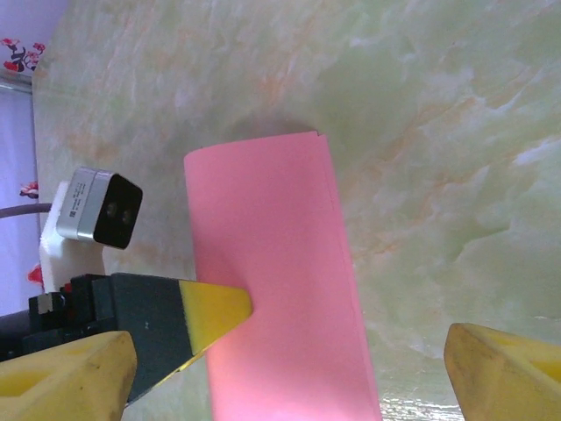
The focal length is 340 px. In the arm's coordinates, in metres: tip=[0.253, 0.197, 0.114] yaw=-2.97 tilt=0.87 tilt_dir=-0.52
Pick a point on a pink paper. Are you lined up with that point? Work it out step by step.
Pink paper: at (269, 237)
Going straight down, the gripper lands at: (428, 292)
Gap right in the picture ≈ -0.072 m
Gap up in the picture ≈ 0.030 m
Picture right, in the arm's axes = (cos(yaw), sin(yaw)) = (cos(-2.97), sin(-2.97)) = (-0.985, -0.171)
Picture up, in the arm's axes = (-sin(yaw), cos(yaw)) = (0.171, -0.985)
Move = gap right × picture right + gap up × picture up = -0.072 × (-0.985, -0.171) + 0.030 × (0.171, -0.985) = (0.076, -0.017) m
Target = tip + move = (0.253, 0.197) + (0.076, -0.017) = (0.329, 0.180) m
Length of the move = √(0.076² + (-0.017)²) = 0.078 m
Lined up (within 0.02 m)? 0.078 ≥ 0.02, so no
